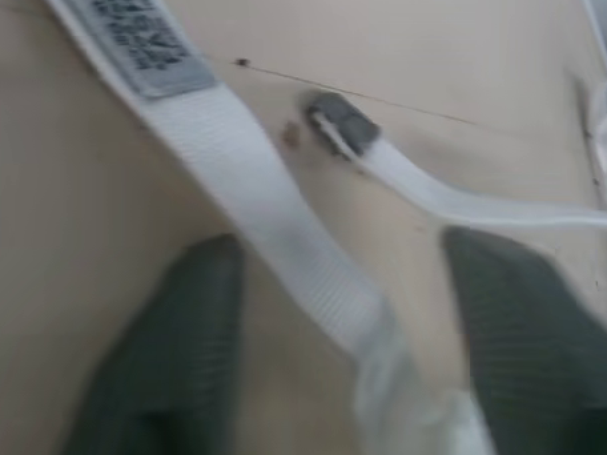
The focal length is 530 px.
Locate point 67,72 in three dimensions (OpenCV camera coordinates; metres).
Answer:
(-0.040, -0.026, 0.089)

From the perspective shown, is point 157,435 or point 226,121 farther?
point 226,121

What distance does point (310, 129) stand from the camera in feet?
0.41

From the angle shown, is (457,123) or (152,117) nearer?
(152,117)

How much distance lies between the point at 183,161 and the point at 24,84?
0.03 metres

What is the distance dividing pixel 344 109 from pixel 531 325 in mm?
74

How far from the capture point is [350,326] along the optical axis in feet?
0.34

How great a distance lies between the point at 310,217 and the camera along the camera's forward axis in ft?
0.34

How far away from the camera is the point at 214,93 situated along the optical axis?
9.2 centimetres

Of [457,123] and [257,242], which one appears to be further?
[457,123]

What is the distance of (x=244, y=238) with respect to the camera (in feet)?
0.31

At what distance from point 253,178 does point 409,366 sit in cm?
5.1

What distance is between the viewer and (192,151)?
88 millimetres

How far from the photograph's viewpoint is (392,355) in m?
0.11

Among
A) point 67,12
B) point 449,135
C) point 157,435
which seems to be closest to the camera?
point 157,435

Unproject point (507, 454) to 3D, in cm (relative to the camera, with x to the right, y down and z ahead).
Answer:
(2.8, 3.1, 7.2)

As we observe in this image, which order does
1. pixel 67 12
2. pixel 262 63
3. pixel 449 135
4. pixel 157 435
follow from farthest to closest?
pixel 449 135, pixel 262 63, pixel 67 12, pixel 157 435

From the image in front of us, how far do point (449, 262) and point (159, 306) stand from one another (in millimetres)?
50

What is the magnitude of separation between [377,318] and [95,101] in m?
0.07

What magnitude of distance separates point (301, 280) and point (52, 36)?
0.197 feet

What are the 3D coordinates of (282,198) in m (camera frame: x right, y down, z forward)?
(-0.004, -0.005, 0.100)

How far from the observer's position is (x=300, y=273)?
9.8cm

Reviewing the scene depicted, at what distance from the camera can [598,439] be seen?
61 mm
